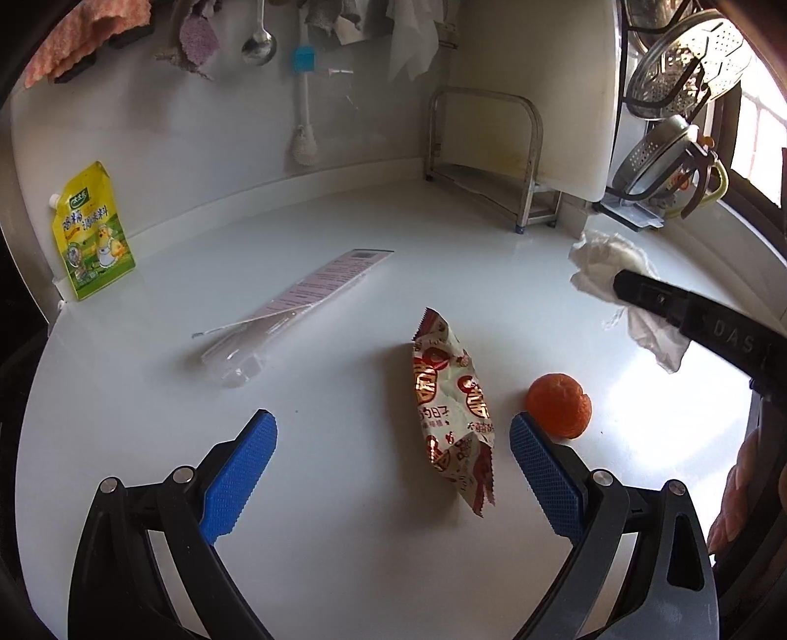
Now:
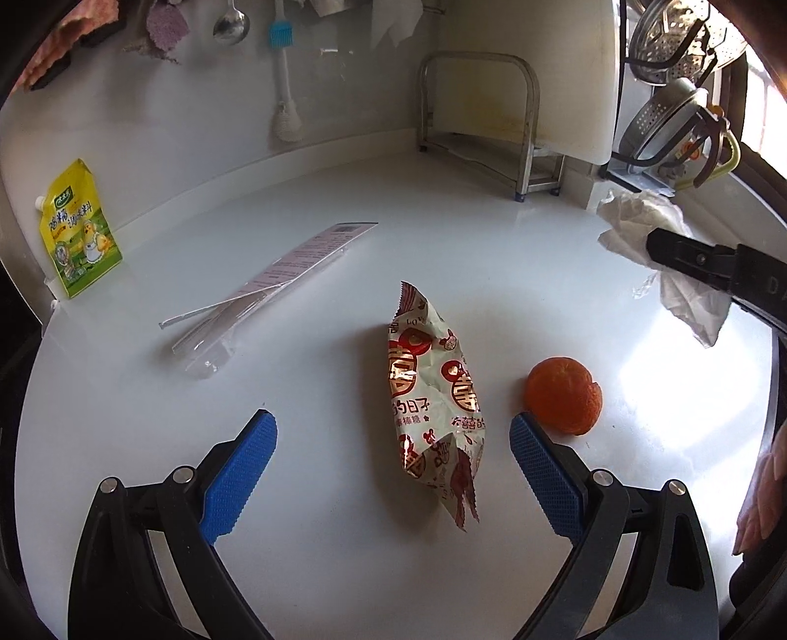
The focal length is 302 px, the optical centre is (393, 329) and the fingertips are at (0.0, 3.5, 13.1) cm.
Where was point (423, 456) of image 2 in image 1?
[448, 452]
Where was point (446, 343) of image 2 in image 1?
[461, 360]
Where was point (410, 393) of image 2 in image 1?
[433, 402]
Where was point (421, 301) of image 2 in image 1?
[441, 324]
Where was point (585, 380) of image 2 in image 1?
[577, 392]
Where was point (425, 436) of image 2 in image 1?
[447, 437]
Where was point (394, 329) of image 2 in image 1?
[417, 347]
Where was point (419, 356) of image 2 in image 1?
[439, 371]
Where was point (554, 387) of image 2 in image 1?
[551, 397]
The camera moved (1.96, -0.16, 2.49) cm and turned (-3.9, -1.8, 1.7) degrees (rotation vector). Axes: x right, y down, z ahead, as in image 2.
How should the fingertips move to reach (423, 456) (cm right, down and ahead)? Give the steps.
Same point in image 1: (448, 452)
Lens distortion: small
With the camera's turn undone = (448, 452) rotated by (3.9, 1.8, -1.7) degrees = (460, 428)
Shift in x = 460 - 423 = 37 px
Pixels from centre = 460 - 393 = 67 px
Depth = (focal length * move right - pixels from centre * move ahead) / shift = (302 * 1.96 - 67 * 2.49) / 37 = (591.92 - 166.83) / 37 = 425.09 / 37 = 11.5 cm
Right of the camera ~ 1.2 cm
Down from the camera ~ 5.2 cm
From the fingertips = (right, down, depth) - fingertips = (1.2, 5.2, 11.5) - (0.0, 3.5, 13.1) = (1.2, 1.7, -1.6) cm
Would the fingertips close on that exact spot? maybe
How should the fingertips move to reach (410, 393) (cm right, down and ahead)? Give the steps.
Same point in image 1: (433, 402)
Lens distortion: small
With the camera's turn undone = (433, 402) rotated by (3.9, 1.8, -1.7) degrees = (444, 380)
Shift in x = 444 - 410 = 34 px
Pixels from centre = 444 - 393 = 51 px
Depth = (focal length * move right - pixels from centre * move ahead) / shift = (302 * 1.96 - 51 * 2.49) / 34 = (591.92 - 126.99) / 34 = 464.93 / 34 = 13.7 cm
Right of the camera = (x - centre x) * depth / focal length = (410 - 393) * 13.7 / 302 = 0.8 cm
Down from the camera = (y - centre y) * depth / focal length = (393 - 329) * 13.7 / 302 = 2.9 cm
From the fingertips = (right, down, depth) - fingertips = (0.8, 2.9, 13.7) - (0.0, 3.5, 13.1) = (0.8, -0.6, 0.6) cm
Would the fingertips close on that exact spot? maybe
